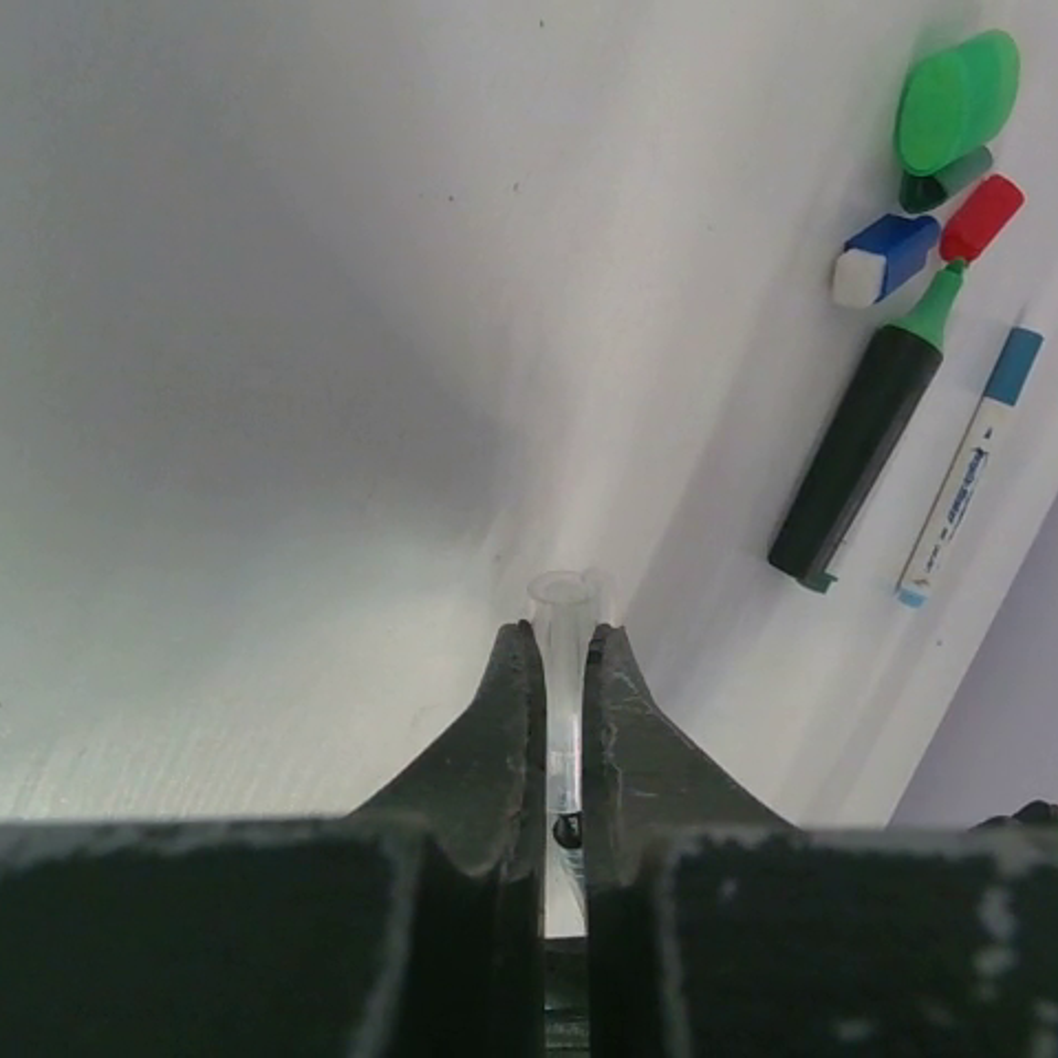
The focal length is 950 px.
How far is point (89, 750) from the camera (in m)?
0.113
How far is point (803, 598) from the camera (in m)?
0.310
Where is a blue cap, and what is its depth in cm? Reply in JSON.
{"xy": [1026, 342], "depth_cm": 37.7}
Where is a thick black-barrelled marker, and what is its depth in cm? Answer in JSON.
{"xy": [895, 369], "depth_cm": 25.4}
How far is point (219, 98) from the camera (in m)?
0.093
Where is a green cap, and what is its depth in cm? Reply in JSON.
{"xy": [962, 82], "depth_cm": 20.8}
